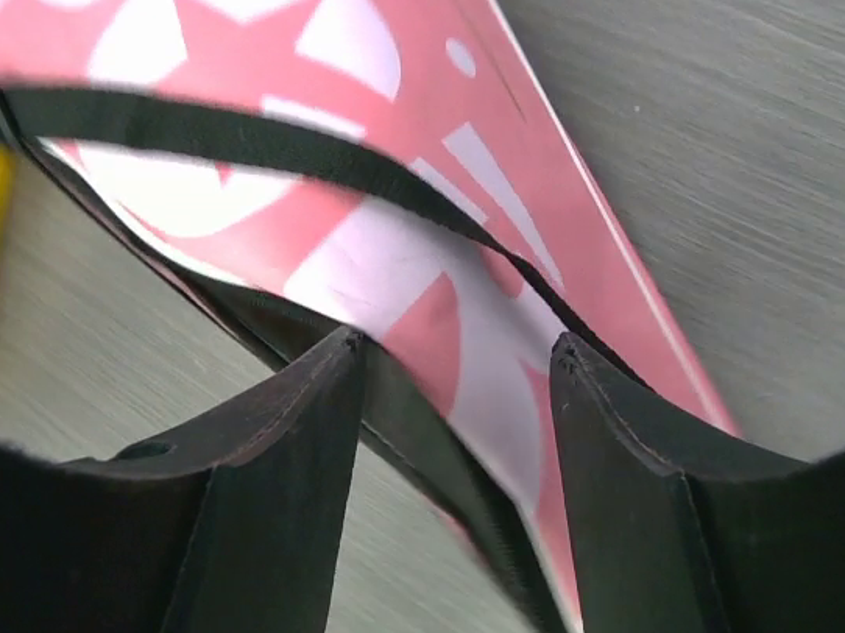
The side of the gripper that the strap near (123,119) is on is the left.
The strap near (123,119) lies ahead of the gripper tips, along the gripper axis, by 6.3cm.
